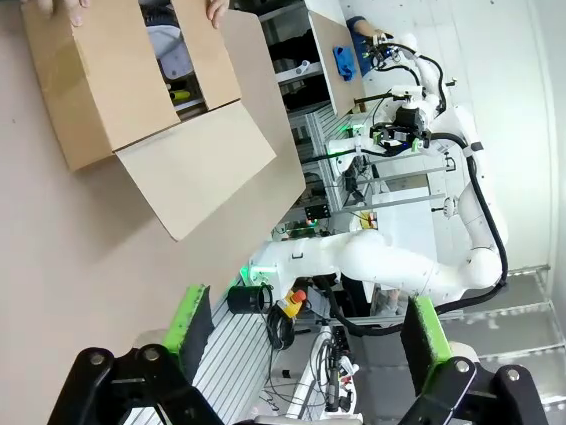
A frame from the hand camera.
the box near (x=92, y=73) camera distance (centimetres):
34.9
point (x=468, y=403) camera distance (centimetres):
8.6
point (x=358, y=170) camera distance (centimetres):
234.4
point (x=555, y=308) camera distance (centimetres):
322.0
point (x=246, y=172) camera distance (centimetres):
61.7
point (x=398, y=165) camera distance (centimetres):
304.2
